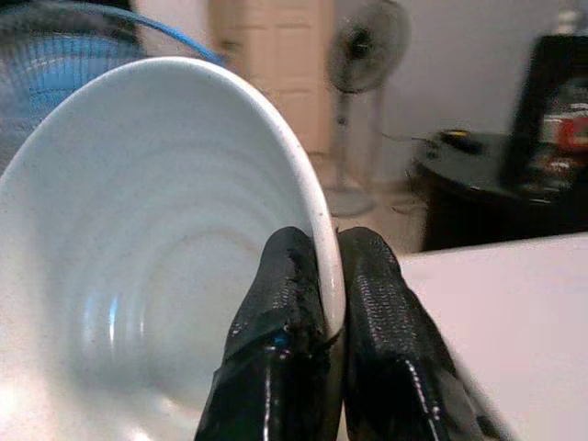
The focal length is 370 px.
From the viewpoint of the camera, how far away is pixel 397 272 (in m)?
0.066

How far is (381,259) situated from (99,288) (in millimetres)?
123

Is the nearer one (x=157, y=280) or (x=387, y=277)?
(x=387, y=277)

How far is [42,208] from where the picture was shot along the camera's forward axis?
137 mm

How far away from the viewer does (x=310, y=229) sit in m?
0.078

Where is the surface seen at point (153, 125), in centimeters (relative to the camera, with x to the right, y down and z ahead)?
(-4.9, -3.2, 13.0)

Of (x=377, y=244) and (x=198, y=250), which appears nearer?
(x=377, y=244)

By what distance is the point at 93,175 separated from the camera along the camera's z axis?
137 millimetres

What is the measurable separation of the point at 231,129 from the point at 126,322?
87 mm

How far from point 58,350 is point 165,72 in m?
0.113

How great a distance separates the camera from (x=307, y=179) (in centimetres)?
7.7

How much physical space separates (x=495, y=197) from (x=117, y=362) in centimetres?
106.1

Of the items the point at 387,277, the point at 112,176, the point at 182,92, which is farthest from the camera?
the point at 112,176

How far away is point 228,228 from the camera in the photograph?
0.131 metres

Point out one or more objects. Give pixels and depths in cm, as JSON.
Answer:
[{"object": "white bowl", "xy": [139, 267], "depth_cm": 14.4}]

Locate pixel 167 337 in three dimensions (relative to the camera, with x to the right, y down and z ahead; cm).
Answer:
(-4.6, 4.5, 13.7)

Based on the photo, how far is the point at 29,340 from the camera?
141 millimetres

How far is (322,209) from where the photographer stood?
0.077 m
